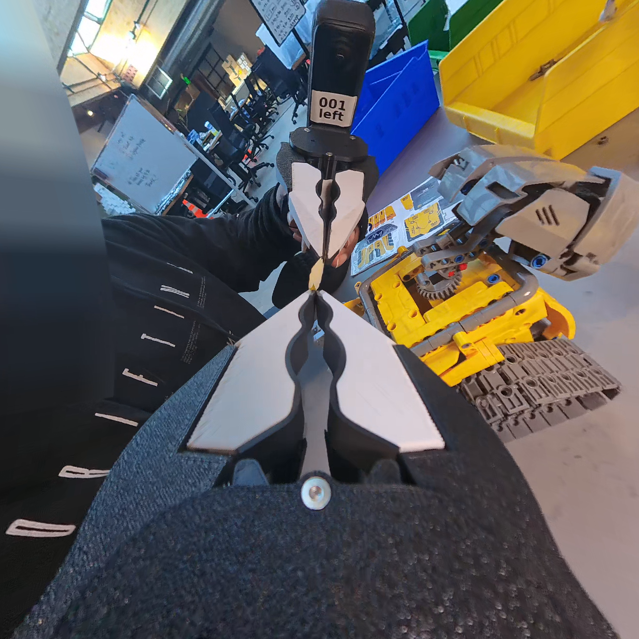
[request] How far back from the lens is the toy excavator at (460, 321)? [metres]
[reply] about 0.155 m
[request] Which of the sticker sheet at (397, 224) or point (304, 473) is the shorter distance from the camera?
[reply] point (304, 473)
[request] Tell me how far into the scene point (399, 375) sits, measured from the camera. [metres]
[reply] about 0.083 m
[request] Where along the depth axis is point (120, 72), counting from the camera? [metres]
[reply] about 4.878 m
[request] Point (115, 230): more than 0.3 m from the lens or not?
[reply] yes
